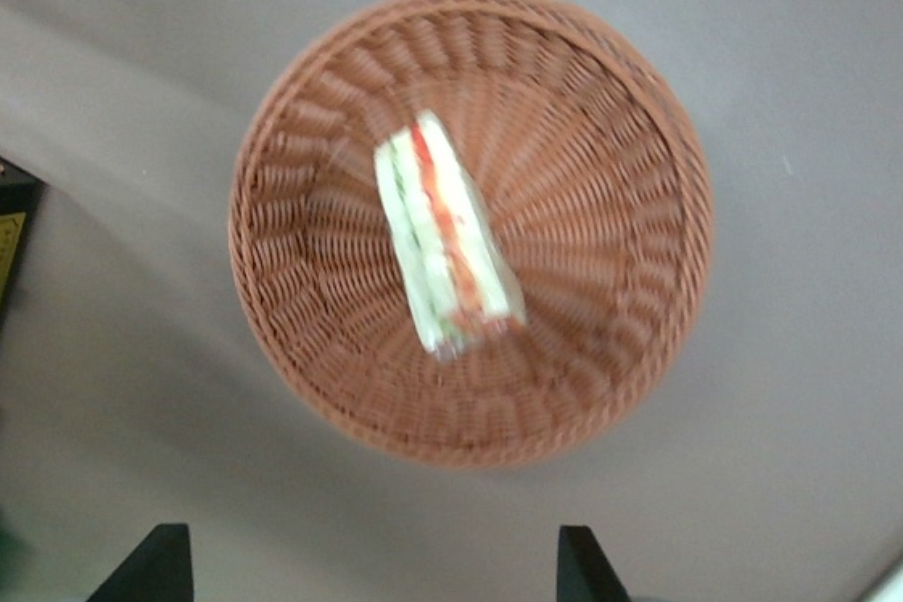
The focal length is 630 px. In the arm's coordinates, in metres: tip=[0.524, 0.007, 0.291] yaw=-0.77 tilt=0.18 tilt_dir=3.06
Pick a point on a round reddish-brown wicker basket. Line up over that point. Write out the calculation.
Round reddish-brown wicker basket: at (573, 139)
Spot straight below the gripper: (444, 347)
Error right in the image ≈ 0.070 m
Error up in the image ≈ 0.103 m
Image right, in the arm's axes = (cos(yaw), sin(yaw)) = (cos(-0.77), sin(-0.77)) = (0.718, -0.696)
Image up, in the arm's axes = (-sin(yaw), cos(yaw)) = (0.696, 0.718)
Move = error right × image right + error up × image up = 0.070 × (0.718, -0.696) + 0.103 × (0.696, 0.718) = (0.122, 0.025) m
New position = tip + move = (0.524, 0.007) + (0.122, 0.025) = (0.646, 0.032) m
Length of the move = √(0.122² + 0.025²) = 0.125 m
Lined up before moving (within 0.02 m)? 0.125 ≥ 0.02, so no
